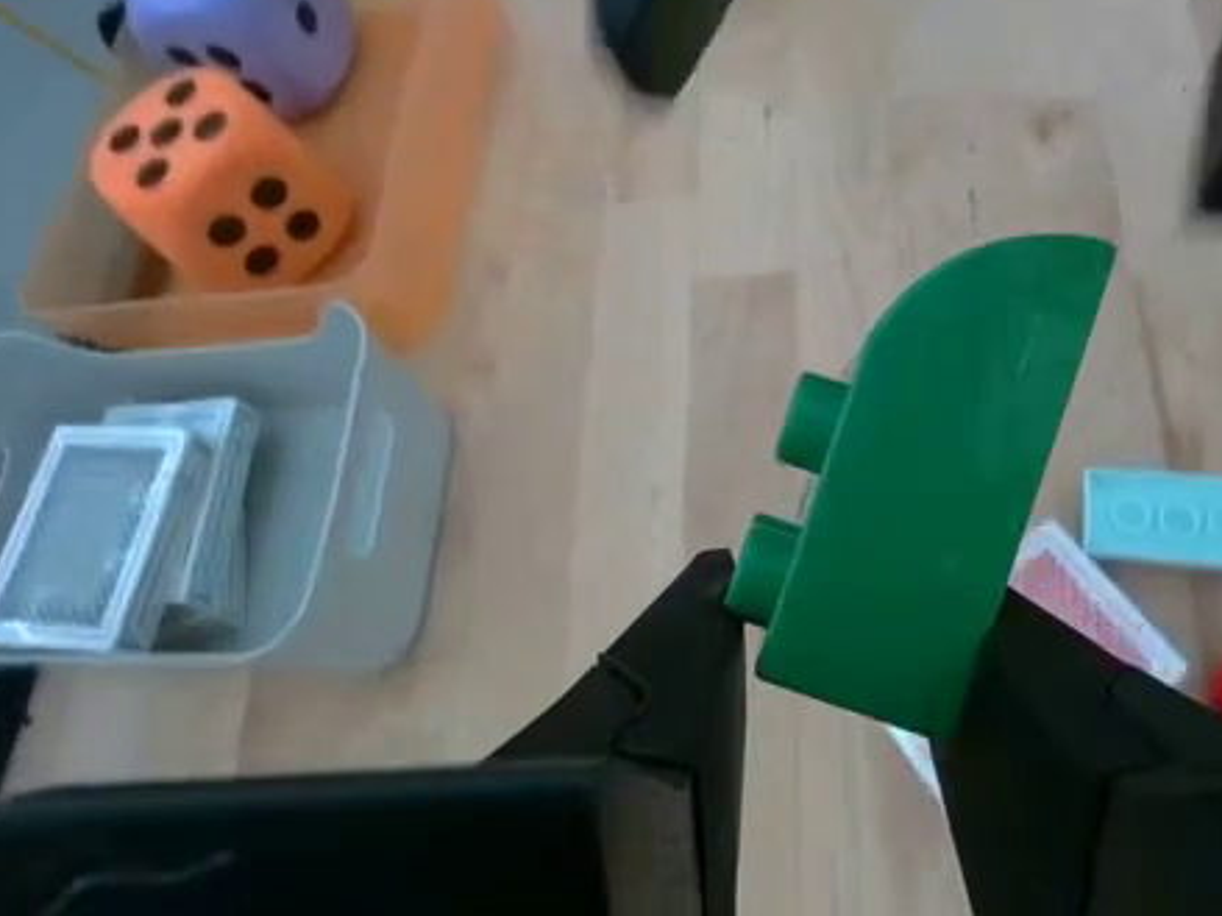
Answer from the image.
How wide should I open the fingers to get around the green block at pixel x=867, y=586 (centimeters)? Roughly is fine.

That'd be about 2 centimeters.

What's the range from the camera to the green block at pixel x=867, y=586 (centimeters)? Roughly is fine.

8 centimeters from the camera.

